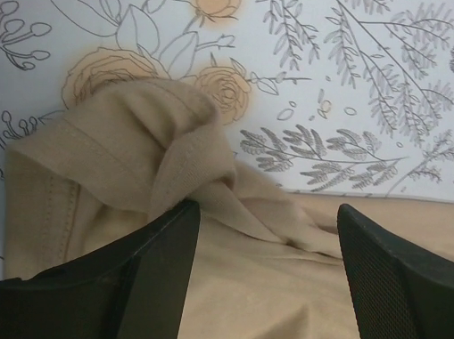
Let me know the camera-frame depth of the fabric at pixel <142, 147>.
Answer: 0.138 m
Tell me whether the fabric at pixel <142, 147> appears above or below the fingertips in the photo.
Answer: above
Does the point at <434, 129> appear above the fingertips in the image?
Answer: yes
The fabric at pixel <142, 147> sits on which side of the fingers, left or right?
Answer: left
